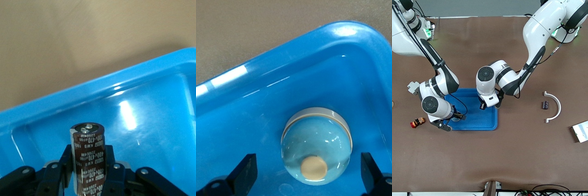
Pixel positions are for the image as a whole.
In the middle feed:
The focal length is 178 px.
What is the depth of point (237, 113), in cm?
16.4
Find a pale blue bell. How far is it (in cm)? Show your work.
Position in the image: (315, 146)
Opposite edges: (316, 107), (316, 185)
Size in the image = 185 − 107 = 78 px
Real size ≈ 6.3 cm
Depth = focal length × real size ÷ size in the image = 178 × 6.3 ÷ 78 = 14.4 cm
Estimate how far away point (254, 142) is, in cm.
17.3
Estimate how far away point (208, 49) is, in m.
0.152
